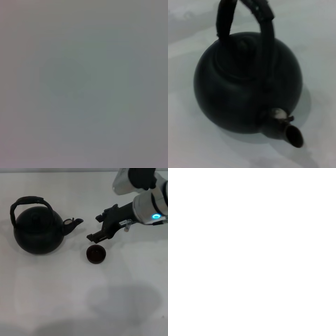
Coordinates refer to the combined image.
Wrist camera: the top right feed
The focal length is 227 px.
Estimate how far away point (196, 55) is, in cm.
35.3
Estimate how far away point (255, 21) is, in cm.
40.1
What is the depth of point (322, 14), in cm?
40.2
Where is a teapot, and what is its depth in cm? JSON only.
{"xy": [248, 81], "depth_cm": 21.8}
